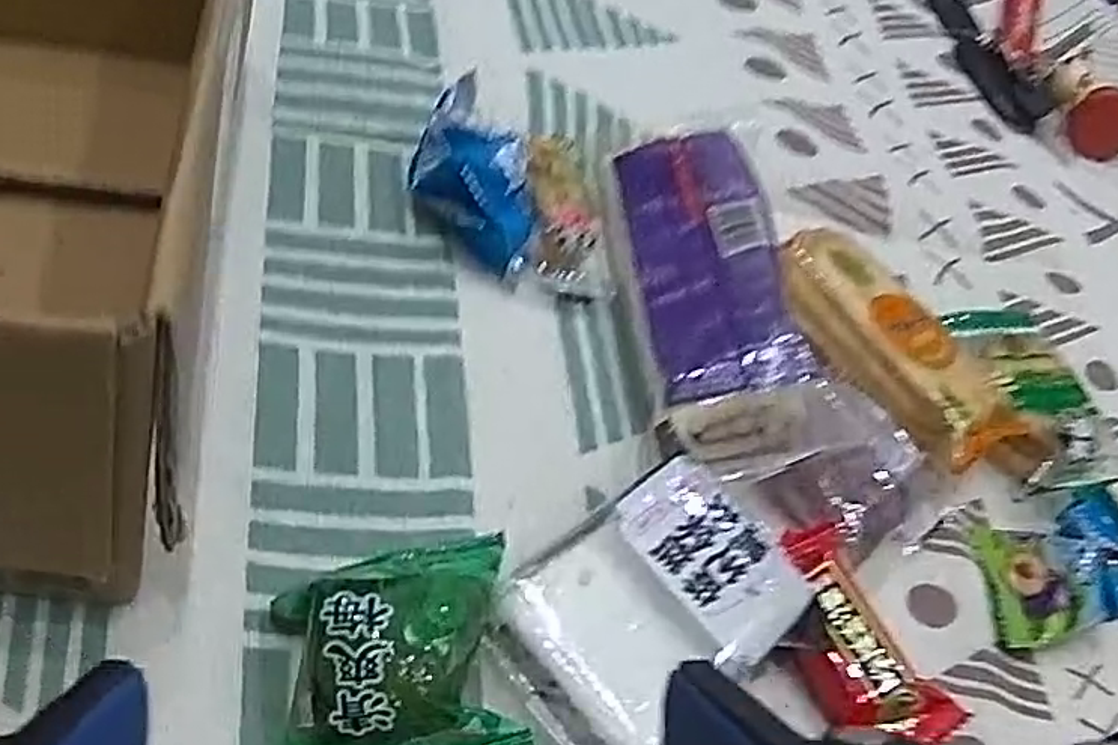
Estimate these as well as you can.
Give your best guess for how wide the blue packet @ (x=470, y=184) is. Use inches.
approx. 1.4 inches
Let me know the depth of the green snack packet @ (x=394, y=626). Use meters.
approx. 0.227 meters
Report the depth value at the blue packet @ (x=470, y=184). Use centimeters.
approx. 31.6 centimeters
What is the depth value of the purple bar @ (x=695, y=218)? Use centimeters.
approx. 32.8 centimeters
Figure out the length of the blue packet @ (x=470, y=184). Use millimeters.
approx. 50 millimeters
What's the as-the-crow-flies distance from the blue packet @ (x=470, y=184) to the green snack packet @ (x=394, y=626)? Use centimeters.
approx. 14.2 centimeters
